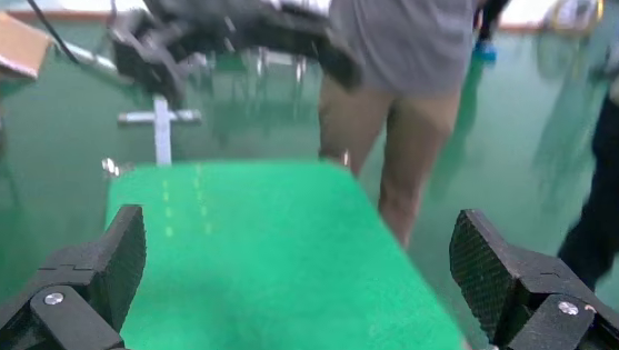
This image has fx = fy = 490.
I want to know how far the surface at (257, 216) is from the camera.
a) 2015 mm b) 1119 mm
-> b)
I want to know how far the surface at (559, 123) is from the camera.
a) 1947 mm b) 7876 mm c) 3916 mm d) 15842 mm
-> c)
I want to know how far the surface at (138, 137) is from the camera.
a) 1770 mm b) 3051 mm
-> b)
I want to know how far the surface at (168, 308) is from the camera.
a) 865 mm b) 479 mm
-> a)
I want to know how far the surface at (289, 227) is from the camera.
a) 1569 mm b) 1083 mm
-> b)
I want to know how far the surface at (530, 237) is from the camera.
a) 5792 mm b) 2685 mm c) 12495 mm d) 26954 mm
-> b)
